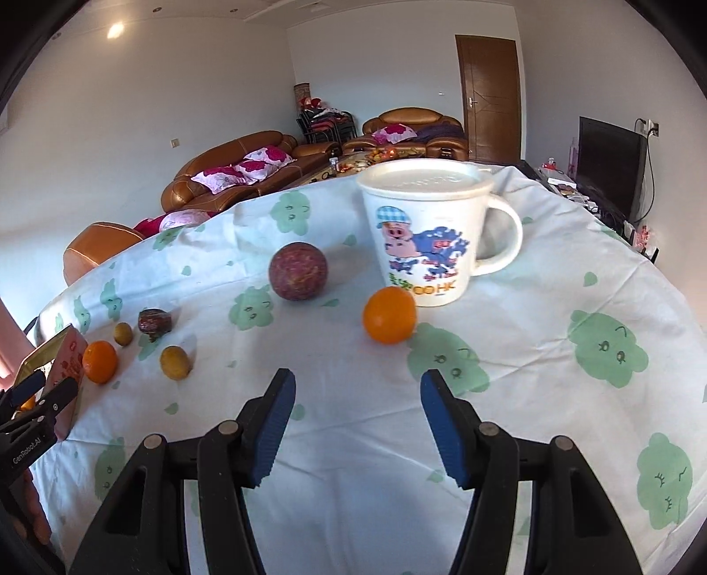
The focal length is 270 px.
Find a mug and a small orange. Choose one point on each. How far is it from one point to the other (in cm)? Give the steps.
Mug: pixel (423, 239), depth ~ 16.5 cm
Small orange: pixel (389, 314), depth ~ 17.2 cm
Offset across the image ~ 5.2 cm
Depth offset = 17.2 - 16.5 = 0.7 cm
Total distance = sqrt(offset across the image**2 + depth offset**2) = sqrt(5.2**2 + 0.7**2) = 5.2 cm
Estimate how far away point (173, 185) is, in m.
1.965
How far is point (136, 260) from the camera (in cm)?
26.7
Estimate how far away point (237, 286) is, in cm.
27.0
